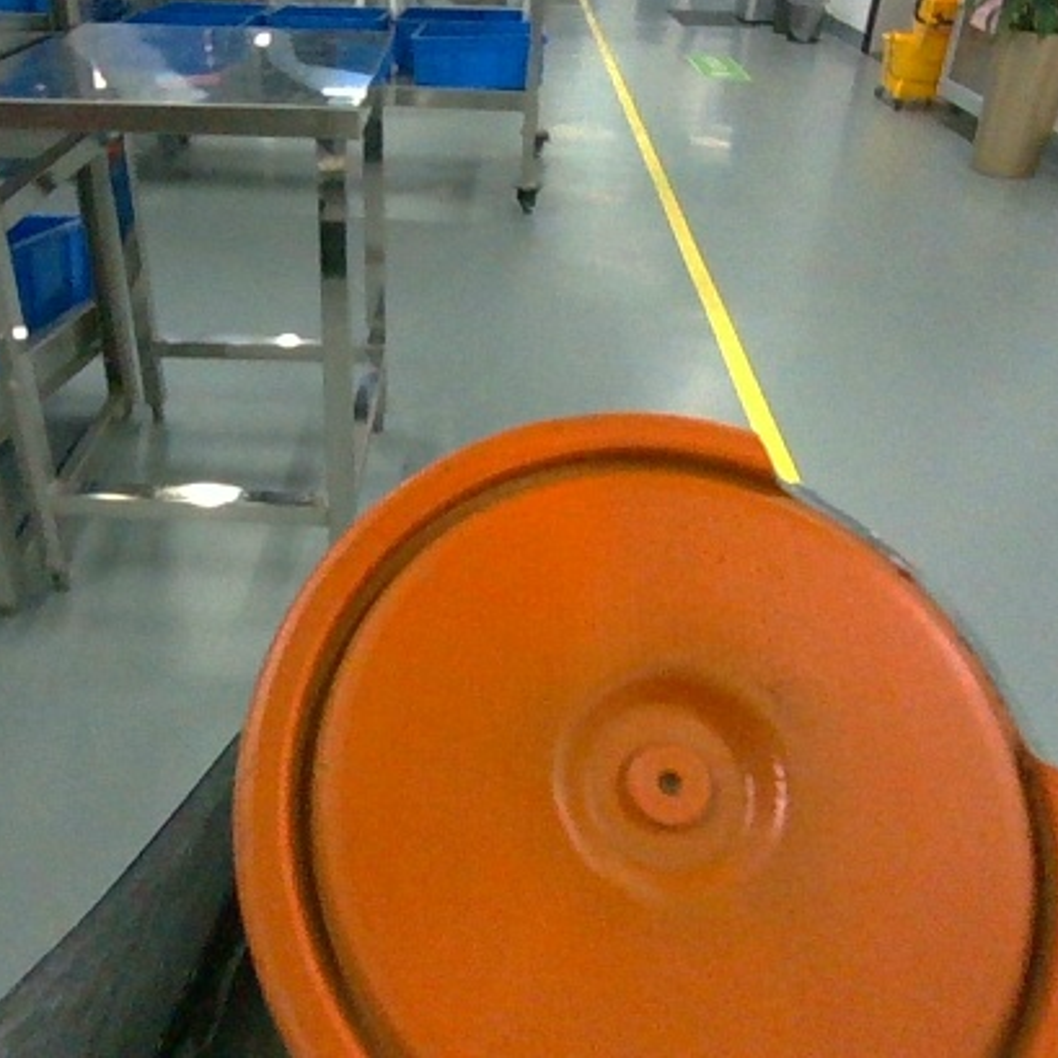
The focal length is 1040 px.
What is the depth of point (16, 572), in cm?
161.9
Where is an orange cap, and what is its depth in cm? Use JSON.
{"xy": [629, 761], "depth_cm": 7.0}
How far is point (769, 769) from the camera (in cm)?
7.0
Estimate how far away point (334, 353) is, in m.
1.43
